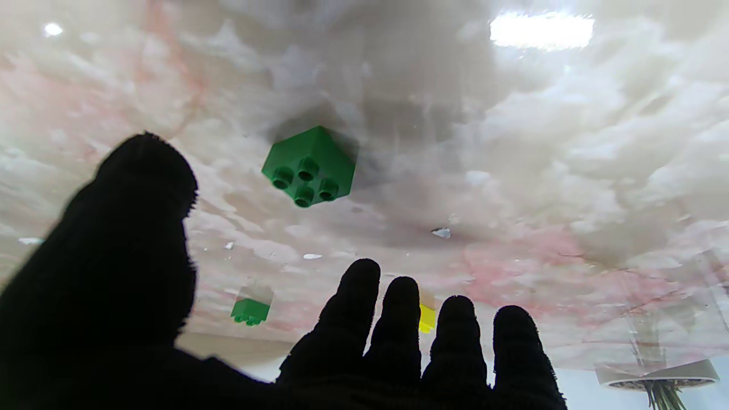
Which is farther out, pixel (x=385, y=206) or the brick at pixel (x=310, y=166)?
Pixel (x=385, y=206).
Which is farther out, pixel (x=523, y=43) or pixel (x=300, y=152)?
Pixel (x=300, y=152).
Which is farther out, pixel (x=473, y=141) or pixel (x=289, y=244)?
Pixel (x=289, y=244).
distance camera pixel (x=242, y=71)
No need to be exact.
13 centimeters.
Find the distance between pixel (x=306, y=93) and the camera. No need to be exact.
13 centimeters.
